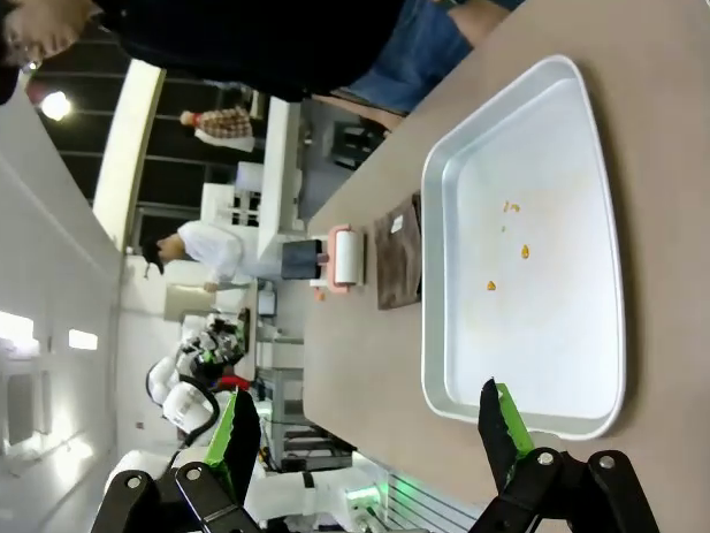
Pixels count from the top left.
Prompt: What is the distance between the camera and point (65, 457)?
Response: around 2.90 m

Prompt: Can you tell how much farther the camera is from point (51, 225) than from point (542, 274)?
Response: around 2.48 m

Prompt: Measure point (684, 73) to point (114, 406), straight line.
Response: around 6.31 m

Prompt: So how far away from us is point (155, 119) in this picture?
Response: around 5.53 m

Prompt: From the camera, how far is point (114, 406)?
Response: around 4.96 m

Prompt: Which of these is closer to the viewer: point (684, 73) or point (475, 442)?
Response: point (684, 73)

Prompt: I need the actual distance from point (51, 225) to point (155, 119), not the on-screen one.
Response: around 3.28 m

